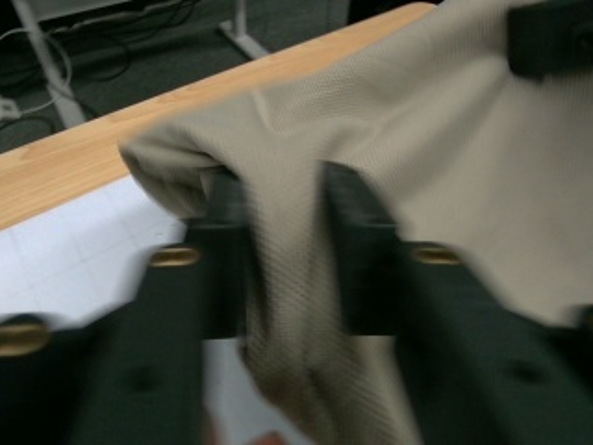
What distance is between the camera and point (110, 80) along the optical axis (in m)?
1.430

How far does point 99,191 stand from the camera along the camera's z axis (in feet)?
0.850

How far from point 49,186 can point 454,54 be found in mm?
275

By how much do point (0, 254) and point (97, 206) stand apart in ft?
0.202

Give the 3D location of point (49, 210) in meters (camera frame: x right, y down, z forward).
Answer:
(-0.160, -0.008, 0.246)

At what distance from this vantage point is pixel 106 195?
10.13 inches

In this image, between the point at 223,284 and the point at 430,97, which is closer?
the point at 223,284

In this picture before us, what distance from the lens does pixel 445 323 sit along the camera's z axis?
6.2 cm

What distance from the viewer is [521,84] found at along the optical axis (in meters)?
0.166

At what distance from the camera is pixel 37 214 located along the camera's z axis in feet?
0.872

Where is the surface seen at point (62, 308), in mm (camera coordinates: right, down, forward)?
(-127, 47, 207)

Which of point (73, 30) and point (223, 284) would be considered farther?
point (73, 30)

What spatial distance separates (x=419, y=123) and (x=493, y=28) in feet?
0.184

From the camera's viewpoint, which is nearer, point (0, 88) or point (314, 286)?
point (314, 286)

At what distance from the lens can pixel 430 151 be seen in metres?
0.140

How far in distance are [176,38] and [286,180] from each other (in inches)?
70.46

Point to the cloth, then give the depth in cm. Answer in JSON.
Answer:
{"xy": [286, 230], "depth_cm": 9.9}

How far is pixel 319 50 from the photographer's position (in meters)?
0.418
